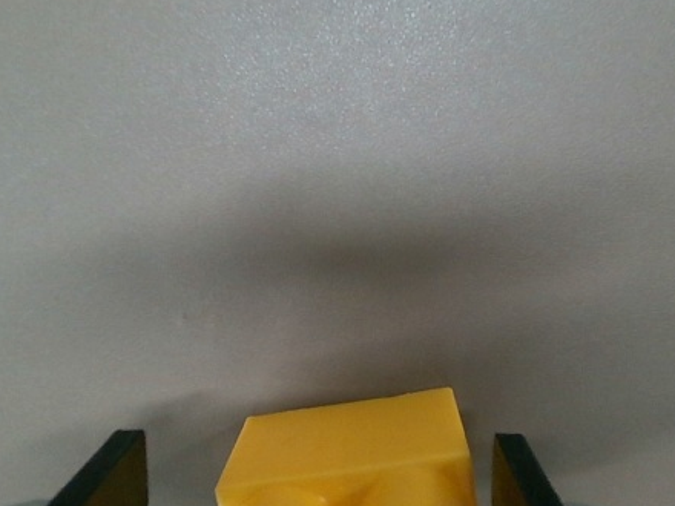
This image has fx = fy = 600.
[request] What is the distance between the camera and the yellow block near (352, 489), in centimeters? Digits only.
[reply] 14.5
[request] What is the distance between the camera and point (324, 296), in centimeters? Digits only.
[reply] 17.2
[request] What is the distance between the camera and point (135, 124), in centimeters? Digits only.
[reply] 16.5
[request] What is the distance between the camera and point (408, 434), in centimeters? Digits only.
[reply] 15.7
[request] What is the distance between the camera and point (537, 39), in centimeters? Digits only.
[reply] 15.4
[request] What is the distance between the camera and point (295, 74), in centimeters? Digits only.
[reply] 16.0
